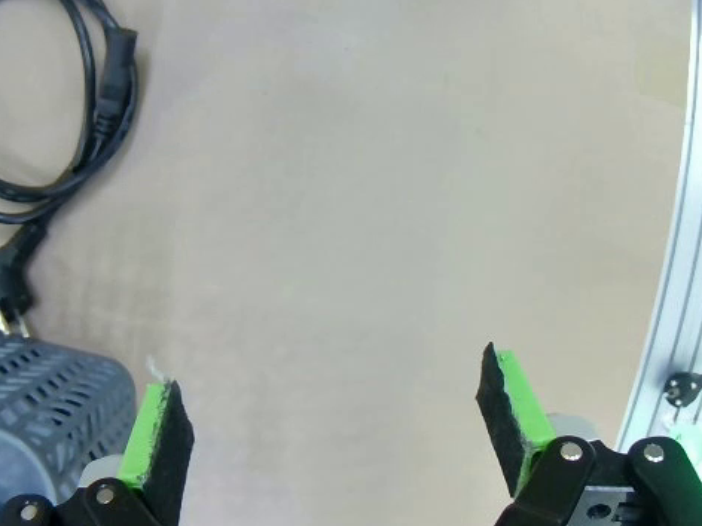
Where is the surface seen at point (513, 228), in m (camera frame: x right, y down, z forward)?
(0.091, -0.019, 0.293)

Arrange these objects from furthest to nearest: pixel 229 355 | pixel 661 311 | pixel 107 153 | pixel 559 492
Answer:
pixel 661 311
pixel 229 355
pixel 107 153
pixel 559 492

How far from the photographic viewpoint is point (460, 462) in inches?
12.41

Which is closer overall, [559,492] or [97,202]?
[559,492]

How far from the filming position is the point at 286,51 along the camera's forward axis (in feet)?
0.908

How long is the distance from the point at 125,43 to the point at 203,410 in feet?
0.701

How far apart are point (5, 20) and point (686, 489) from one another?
0.391 meters

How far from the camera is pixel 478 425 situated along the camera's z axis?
311 millimetres

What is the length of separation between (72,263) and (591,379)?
0.324 meters

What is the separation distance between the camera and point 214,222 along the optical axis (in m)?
0.290

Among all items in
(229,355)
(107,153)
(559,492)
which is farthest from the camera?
(229,355)

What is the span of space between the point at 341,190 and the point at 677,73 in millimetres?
225

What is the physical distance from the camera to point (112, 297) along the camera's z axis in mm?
296

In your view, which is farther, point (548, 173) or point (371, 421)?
point (371, 421)

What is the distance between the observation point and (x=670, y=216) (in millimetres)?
294

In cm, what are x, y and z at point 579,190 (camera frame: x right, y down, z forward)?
(13.2, -4.1, 29.1)

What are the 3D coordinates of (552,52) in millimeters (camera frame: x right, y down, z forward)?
(116, -120, 279)

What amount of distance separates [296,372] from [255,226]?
0.086 meters

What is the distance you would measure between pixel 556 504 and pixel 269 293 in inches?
9.12

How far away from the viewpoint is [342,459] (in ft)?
1.028

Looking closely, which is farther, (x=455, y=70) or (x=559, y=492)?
(x=455, y=70)

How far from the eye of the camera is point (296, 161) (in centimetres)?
28.6

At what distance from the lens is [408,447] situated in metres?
0.313
